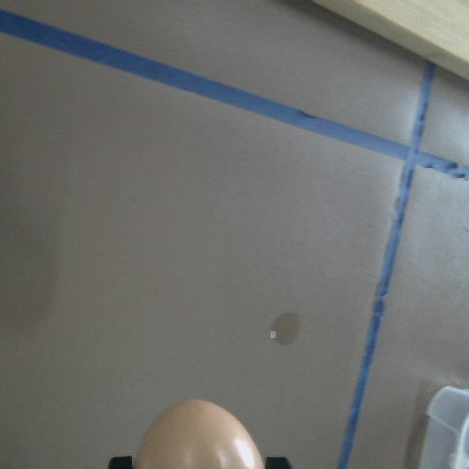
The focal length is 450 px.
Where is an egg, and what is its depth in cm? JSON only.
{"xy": [196, 434], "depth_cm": 15.5}
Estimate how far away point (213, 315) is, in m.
0.27
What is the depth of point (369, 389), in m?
0.34
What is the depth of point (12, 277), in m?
0.22
